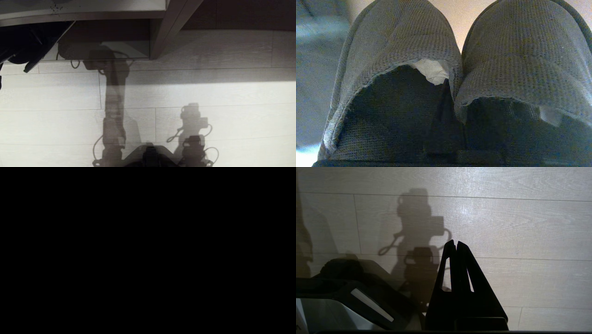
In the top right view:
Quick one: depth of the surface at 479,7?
~31.9cm
